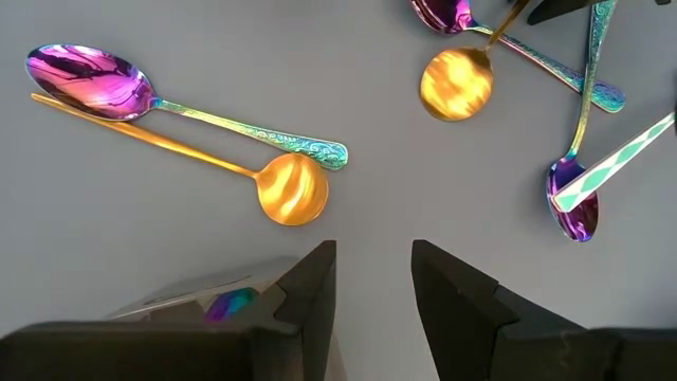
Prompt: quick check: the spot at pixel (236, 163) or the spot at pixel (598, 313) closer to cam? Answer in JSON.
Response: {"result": "spot at pixel (236, 163)"}

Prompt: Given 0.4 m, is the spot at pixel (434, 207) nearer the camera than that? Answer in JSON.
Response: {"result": true}

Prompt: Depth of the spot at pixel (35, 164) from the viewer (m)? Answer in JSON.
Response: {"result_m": 0.226}

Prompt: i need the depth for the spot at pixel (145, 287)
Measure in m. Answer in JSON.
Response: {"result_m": 0.238}

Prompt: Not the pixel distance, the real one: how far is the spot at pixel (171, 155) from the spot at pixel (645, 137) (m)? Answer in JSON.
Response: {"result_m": 0.351}

